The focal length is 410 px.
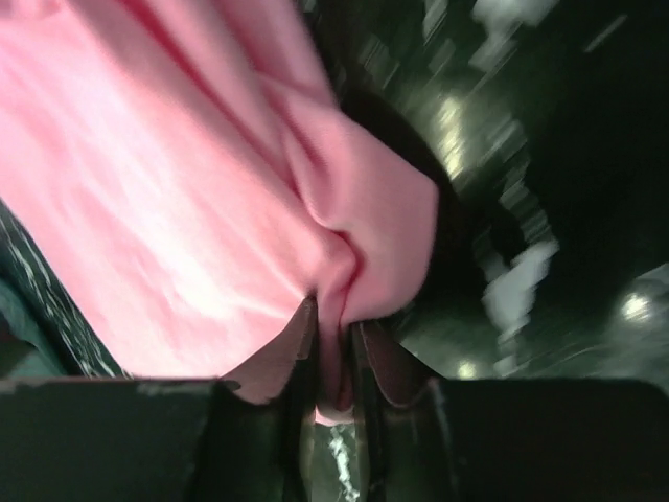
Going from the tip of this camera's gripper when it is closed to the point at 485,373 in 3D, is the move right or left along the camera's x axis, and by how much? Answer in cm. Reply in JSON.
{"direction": "right", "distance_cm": 4.9}

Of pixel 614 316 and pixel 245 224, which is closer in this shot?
pixel 614 316

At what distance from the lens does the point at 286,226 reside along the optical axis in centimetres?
13.2

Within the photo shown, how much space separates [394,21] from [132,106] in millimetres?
100

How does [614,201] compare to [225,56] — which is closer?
[614,201]

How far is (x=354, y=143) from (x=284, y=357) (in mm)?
59

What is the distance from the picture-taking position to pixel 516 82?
0.289 ft

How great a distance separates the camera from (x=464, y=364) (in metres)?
0.134

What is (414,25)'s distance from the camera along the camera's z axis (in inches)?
3.73

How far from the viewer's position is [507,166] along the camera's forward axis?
0.097 m

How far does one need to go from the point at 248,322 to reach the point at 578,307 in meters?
0.123

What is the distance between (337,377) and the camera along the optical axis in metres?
0.124

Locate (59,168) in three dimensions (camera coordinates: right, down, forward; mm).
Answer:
(-150, -46, 217)

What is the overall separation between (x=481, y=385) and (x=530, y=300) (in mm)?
85

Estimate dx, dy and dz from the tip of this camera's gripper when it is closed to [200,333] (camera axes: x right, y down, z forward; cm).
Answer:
(-6.8, 1.9, 5.5)

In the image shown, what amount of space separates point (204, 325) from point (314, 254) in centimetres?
9.7

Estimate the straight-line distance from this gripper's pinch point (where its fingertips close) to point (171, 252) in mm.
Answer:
85

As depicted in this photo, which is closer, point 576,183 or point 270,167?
point 576,183

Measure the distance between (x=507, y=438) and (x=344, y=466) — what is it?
0.208 m

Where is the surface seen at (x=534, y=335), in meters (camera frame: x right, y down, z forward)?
(0.055, 0.022, 0.114)

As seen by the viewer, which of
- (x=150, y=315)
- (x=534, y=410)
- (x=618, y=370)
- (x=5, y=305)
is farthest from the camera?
(x=5, y=305)

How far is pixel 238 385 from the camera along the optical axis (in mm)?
74

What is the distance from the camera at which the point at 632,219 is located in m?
0.087

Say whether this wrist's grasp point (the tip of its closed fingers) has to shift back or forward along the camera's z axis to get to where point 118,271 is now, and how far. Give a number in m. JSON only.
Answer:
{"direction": "forward", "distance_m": 0.080}

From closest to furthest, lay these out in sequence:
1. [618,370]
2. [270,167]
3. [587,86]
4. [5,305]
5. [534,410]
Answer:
[534,410], [587,86], [618,370], [270,167], [5,305]

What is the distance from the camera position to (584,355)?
108 millimetres

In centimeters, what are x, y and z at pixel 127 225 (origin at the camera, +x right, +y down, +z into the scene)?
(-10.5, -1.5, 20.2)
